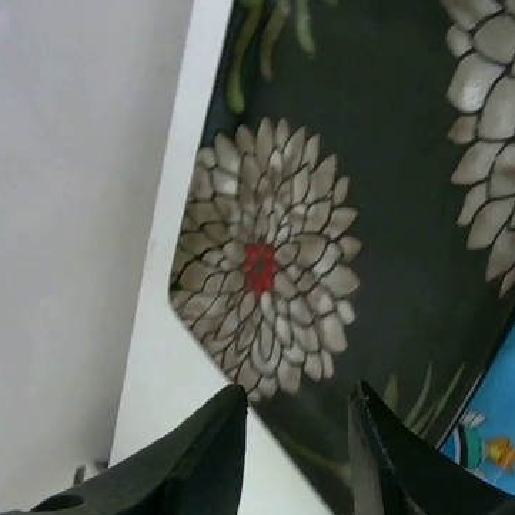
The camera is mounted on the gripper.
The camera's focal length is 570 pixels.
### Does the extended centerline of the gripper come within 2 cm of the black square floral plate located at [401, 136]?
Nope.

### How far ahead of the fingertips is the black square floral plate, measured along the gripper's pointing direction, in cm?
10.6 cm.

